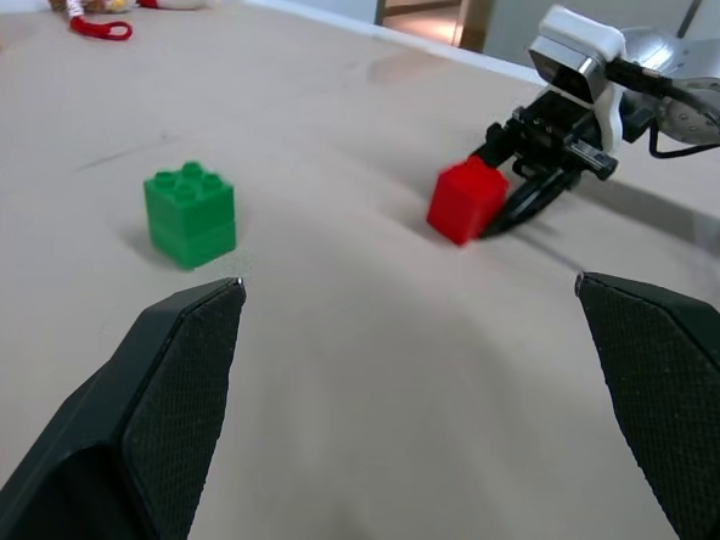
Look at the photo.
How far is the green brick at (x=190, y=213) to the gripped red brick at (x=467, y=200)? [cm] Format: JSON
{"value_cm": 14.9}
the green brick at (x=190, y=213) or the gripped red brick at (x=467, y=200) nearer to camera
Format: JSON
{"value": "green brick"}
Estimate the distance from the camera to the point at (x=485, y=350). [cm] Format: JSON
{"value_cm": 22.6}
What's nearer the camera in this picture, the point at (x=427, y=328) or the point at (x=598, y=346)? Format: JSON
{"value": "point at (x=598, y=346)"}
distance from camera to the point at (x=652, y=386)? [cm] Format: JSON
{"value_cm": 7.5}
